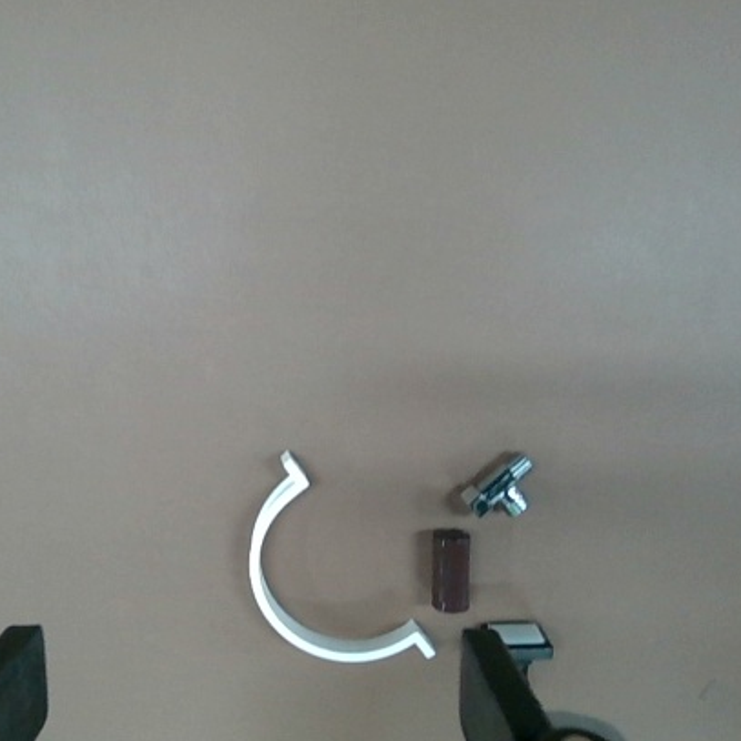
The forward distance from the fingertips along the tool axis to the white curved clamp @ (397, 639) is 15 in.
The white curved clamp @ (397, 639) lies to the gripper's right.
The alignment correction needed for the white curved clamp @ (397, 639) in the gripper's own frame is 4 in right and 6 in down.
